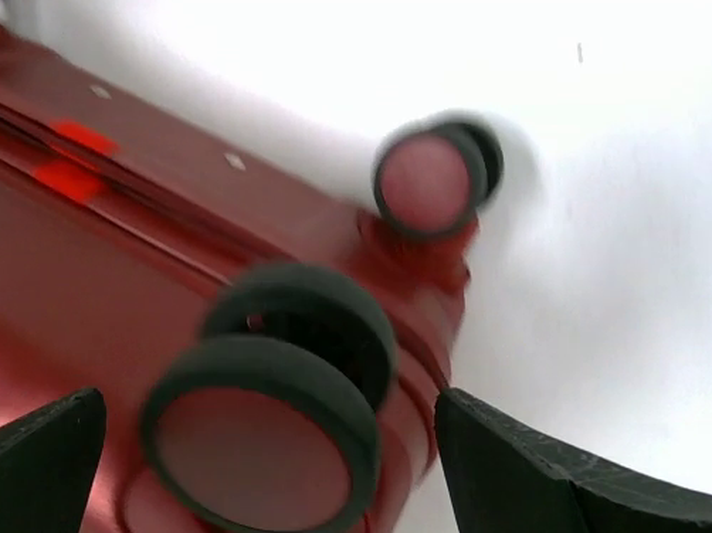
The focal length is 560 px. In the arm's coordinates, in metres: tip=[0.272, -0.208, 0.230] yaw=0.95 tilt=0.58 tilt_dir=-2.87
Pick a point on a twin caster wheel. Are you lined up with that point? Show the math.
Twin caster wheel: pixel (261, 437)
Where the gripper would land: (267, 400)
Gap right in the image ≈ 0.003 m
Gap up in the image ≈ -0.005 m
Image right, in the arm's axes = (cos(yaw), sin(yaw)) = (cos(0.95), sin(0.95)) = (0.582, 0.813)
Image up, in the arm's axes = (-sin(yaw), cos(yaw)) = (-0.813, 0.582)
Move = gap right · image right + gap up · image up = 0.003 · (0.582, 0.813) + (-0.005) · (-0.813, 0.582) = (0.006, 0.000) m
Target = tip + move = (0.272, -0.208) + (0.006, 0.000) = (0.278, -0.208) m
Length of the move = √(0.006² + 0.000²) = 0.006 m
Lined up (within 0.02 m)? 0.006 < 0.02, so yes
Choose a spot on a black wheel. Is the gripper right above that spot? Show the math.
Black wheel: pixel (437, 172)
Where the gripper would land: (267, 400)
Gap right in the image ≈ 0.003 m
Gap up in the image ≈ 0.024 m
Image right, in the arm's axes = (cos(yaw), sin(yaw)) = (cos(0.95), sin(0.95)) = (0.582, 0.813)
Image up, in the arm's axes = (-sin(yaw), cos(yaw)) = (-0.813, 0.582)
Move = gap right · image right + gap up · image up = 0.003 · (0.582, 0.813) + 0.024 · (-0.813, 0.582) = (-0.018, 0.016) m
Target = tip + move = (0.272, -0.208) + (-0.018, 0.016) = (0.254, -0.192) m
Length of the move = √((-0.018)² + 0.016²) = 0.024 m
Lined up (within 0.02 m)? 0.024 ≥ 0.02, so no
